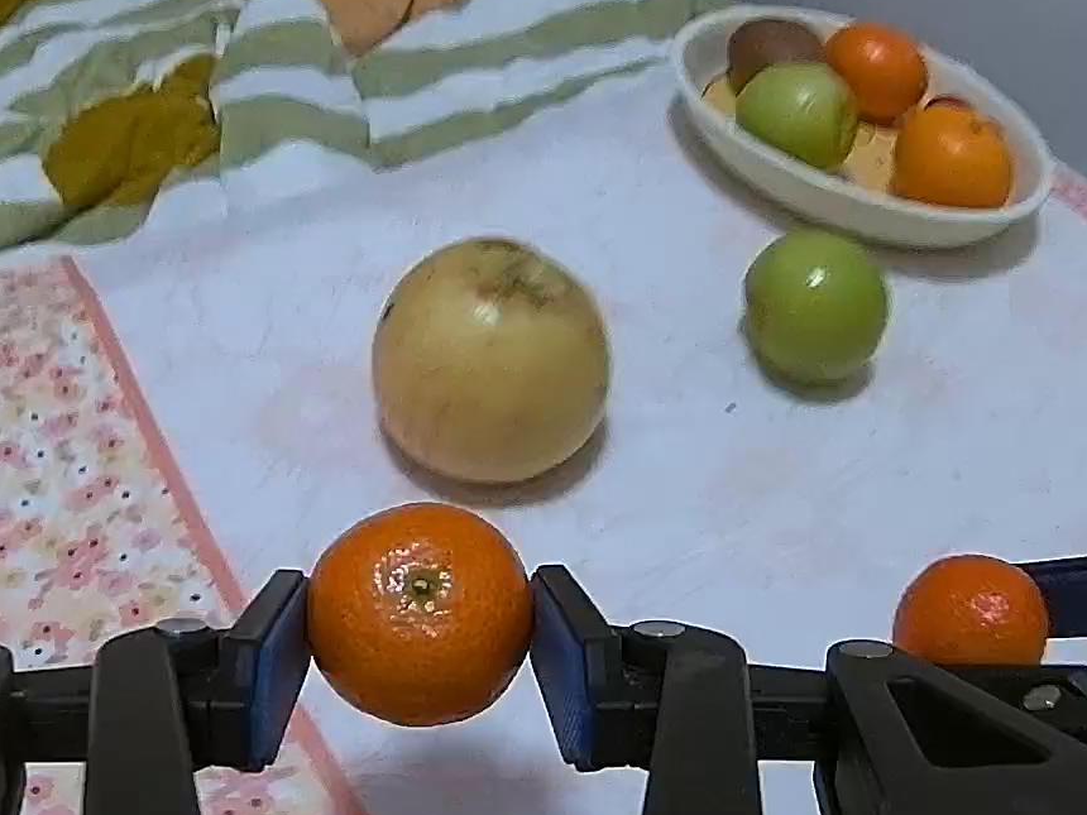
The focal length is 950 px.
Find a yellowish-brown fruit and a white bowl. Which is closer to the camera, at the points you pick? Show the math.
Yellowish-brown fruit: at (488, 344), depth ~ 24.8 cm
White bowl: at (818, 195), depth ~ 35.3 cm
Comparison: 24.8 < 35.3
Closer to the camera: yellowish-brown fruit
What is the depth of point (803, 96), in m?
0.364
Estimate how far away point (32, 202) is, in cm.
67.0
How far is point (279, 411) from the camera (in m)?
0.300
